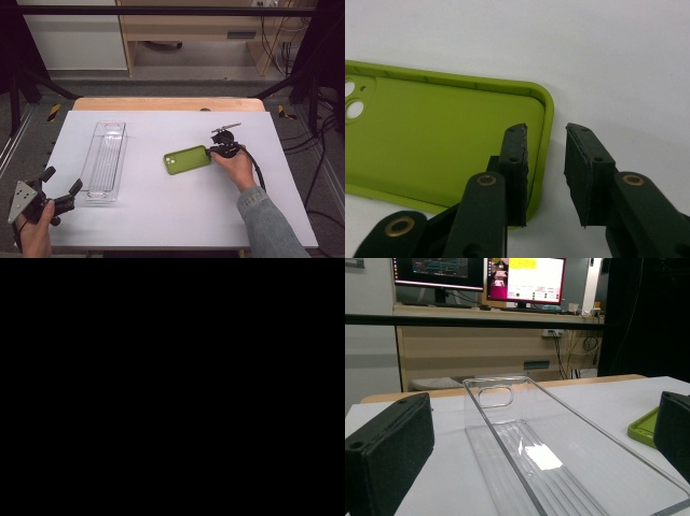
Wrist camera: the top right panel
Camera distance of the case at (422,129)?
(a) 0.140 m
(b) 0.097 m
a
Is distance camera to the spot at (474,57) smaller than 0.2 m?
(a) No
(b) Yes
b
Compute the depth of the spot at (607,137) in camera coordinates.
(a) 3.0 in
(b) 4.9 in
b
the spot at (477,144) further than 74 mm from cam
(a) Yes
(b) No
a
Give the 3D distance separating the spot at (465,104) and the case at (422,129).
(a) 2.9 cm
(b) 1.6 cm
a
